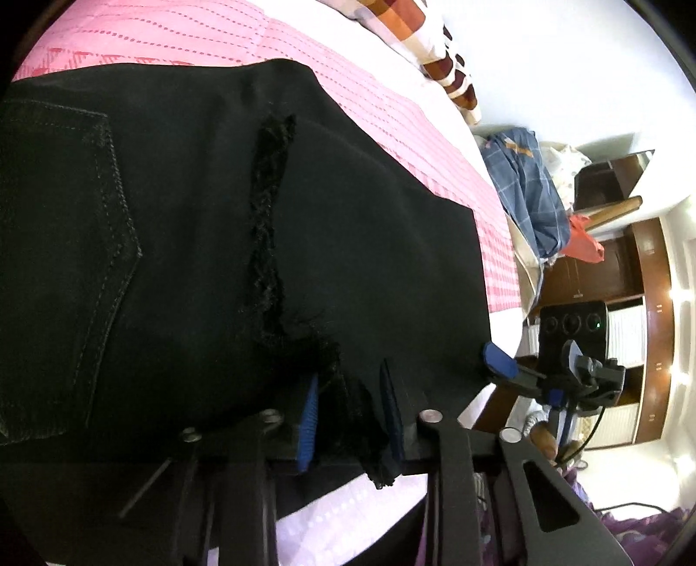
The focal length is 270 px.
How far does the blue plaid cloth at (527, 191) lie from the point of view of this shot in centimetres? 70.4
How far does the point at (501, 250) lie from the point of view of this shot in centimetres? 46.0
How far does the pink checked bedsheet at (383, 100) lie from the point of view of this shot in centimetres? 24.2
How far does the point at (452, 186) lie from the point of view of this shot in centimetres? 32.9
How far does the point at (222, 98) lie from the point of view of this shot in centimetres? 9.5
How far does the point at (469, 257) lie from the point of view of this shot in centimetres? 25.1
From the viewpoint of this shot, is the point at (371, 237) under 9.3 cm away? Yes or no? no
